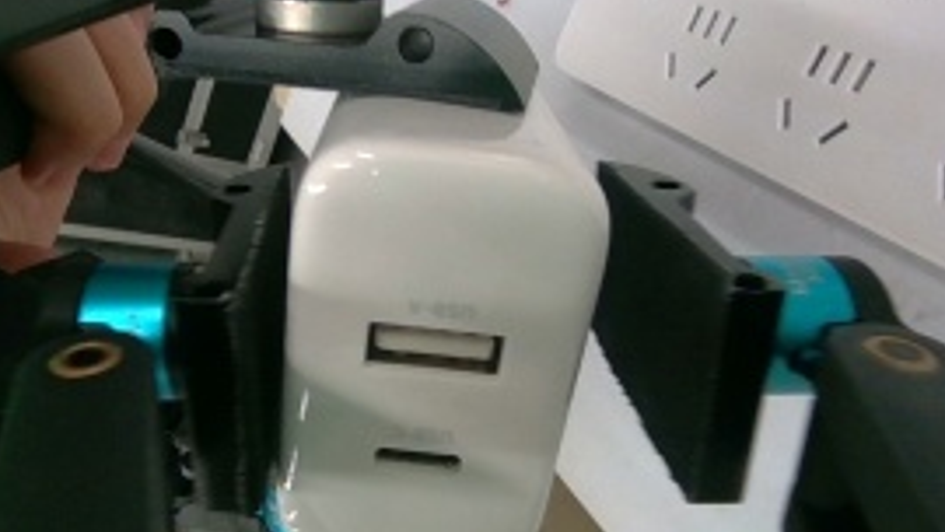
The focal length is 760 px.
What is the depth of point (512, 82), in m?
0.063
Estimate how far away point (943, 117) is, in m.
0.161
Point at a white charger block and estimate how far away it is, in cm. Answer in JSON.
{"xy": [449, 215], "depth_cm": 5.5}
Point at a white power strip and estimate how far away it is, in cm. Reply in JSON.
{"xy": [841, 12], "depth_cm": 18.3}
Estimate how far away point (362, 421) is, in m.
0.063
